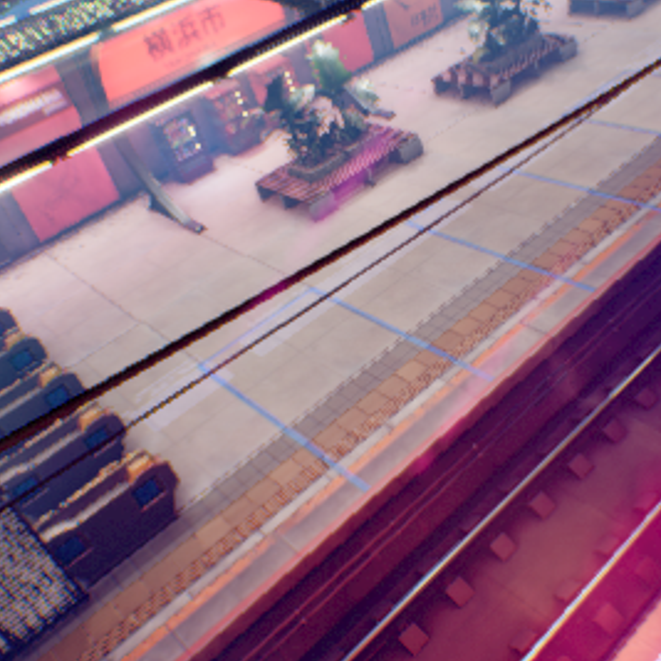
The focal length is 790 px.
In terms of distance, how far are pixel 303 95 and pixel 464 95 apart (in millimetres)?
6129

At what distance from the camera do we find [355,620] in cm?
1277

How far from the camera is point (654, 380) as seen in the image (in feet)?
47.2

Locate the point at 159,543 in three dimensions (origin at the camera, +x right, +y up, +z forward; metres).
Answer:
(-2.69, -3.44, 13.41)

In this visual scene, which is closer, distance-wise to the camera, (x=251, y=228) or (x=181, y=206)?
(x=251, y=228)

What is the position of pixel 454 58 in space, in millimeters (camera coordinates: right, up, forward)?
(4421, 9571, 27110)

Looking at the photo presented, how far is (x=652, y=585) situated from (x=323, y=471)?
18.0 ft

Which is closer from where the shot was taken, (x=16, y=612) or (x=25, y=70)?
(x=25, y=70)

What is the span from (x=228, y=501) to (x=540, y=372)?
604 cm

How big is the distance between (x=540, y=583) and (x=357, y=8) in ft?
29.3

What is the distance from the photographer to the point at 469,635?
11715 millimetres

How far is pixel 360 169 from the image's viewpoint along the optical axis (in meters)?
20.8

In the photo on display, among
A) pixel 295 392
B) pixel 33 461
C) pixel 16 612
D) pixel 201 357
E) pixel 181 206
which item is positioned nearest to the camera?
pixel 16 612

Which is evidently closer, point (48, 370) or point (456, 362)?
point (456, 362)

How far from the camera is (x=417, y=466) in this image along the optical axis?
1321 cm

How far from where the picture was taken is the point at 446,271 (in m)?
17.0

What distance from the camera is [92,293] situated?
824 inches

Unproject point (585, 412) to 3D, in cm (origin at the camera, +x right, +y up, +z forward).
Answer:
(471, -148, 1412)

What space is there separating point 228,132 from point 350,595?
16255 mm

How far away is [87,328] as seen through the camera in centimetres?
1961

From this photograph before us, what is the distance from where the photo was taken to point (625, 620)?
36.3ft

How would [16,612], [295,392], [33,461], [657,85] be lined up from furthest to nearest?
[657,85] > [295,392] > [33,461] > [16,612]

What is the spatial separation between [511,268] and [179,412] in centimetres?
734
